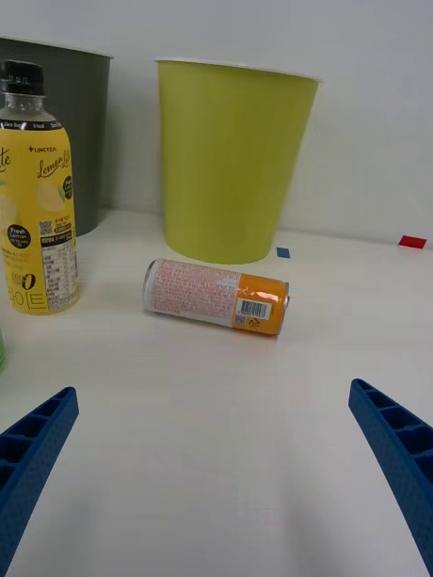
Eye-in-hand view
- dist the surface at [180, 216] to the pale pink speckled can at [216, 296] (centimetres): 18.6
